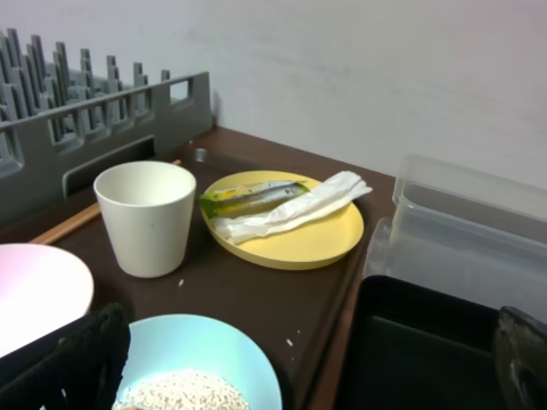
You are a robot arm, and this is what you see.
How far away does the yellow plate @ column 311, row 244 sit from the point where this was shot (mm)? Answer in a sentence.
It's roughly 403 mm from the lens.
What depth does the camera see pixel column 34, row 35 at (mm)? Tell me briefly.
Estimated at 694 mm.
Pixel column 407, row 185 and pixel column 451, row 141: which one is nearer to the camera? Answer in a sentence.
Pixel column 407, row 185 is closer.
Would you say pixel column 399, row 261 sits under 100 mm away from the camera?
No.
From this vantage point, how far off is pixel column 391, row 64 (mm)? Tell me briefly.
Maybe 524 mm.
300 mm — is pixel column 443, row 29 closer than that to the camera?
No.
